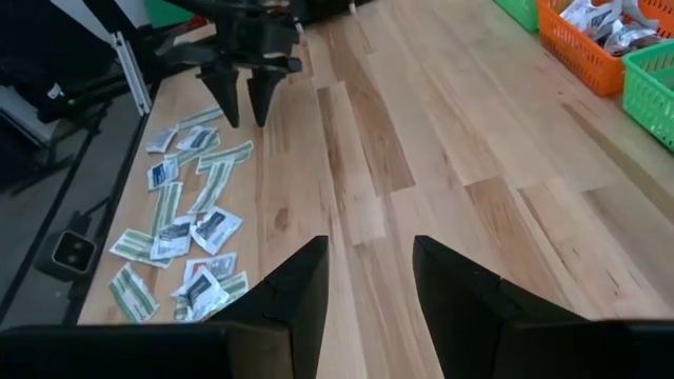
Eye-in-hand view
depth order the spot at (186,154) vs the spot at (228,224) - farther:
the spot at (186,154)
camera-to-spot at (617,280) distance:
10 inches
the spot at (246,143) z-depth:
19 inches
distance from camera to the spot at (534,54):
17 inches
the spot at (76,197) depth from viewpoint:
82 inches
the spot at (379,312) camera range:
11 inches
